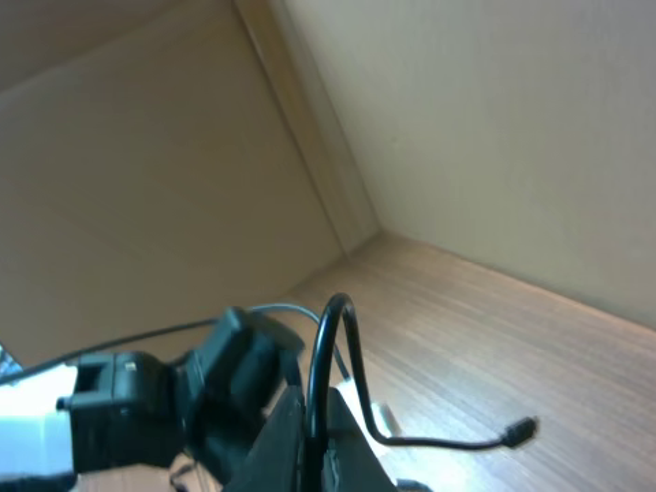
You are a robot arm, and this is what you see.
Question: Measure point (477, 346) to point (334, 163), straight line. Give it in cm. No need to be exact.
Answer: About 51 cm.

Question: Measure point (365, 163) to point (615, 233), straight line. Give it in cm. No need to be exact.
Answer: About 52 cm.

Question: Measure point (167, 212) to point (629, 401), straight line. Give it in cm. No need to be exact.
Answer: About 78 cm.

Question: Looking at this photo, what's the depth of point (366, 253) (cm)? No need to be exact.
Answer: About 101 cm.

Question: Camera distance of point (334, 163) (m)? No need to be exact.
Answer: About 0.98 m.

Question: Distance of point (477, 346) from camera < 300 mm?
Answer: Nope.

